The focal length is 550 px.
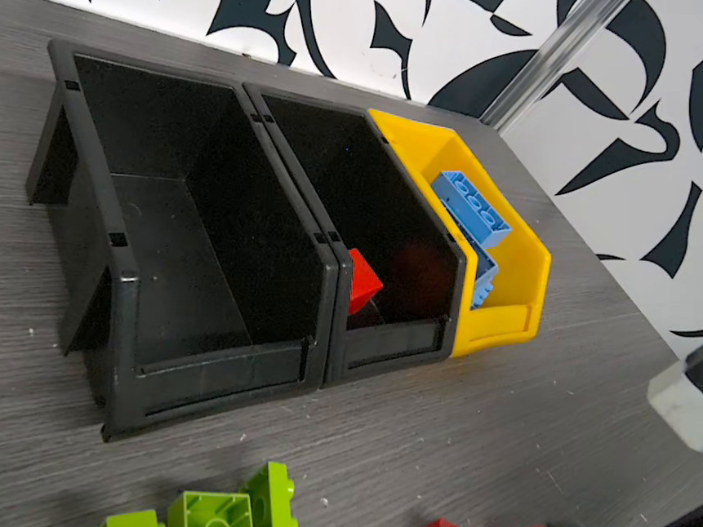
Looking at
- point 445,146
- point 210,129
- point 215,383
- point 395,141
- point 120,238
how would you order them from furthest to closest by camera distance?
point 445,146
point 395,141
point 210,129
point 215,383
point 120,238

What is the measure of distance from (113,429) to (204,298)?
0.397 feet

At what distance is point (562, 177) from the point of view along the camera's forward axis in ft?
3.10

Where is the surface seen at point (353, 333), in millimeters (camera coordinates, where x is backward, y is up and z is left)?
(-312, -36, 1)

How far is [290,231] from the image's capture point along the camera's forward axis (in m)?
0.30

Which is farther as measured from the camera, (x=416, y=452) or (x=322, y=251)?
(x=416, y=452)

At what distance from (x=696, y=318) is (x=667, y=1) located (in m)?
0.42

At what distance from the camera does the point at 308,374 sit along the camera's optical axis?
0.945ft

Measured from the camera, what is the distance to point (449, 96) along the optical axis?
90.6 cm

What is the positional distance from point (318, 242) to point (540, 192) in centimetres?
64.3

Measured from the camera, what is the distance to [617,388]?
1.949 feet

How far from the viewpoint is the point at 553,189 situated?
0.95 m

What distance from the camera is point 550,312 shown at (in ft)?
2.01

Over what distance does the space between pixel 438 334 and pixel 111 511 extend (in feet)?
0.73

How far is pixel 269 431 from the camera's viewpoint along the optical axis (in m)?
0.30

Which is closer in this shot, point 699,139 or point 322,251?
point 322,251

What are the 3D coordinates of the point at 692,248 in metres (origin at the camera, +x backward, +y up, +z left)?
(-0.828, 0.020, -0.451)

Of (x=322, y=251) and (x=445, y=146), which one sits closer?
(x=322, y=251)

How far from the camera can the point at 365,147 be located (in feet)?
1.36

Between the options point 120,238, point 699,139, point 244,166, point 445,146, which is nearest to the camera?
point 120,238

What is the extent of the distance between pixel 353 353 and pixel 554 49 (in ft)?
2.58

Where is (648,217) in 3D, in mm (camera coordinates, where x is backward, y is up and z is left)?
(-864, 63, -414)

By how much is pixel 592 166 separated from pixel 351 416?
71.7cm
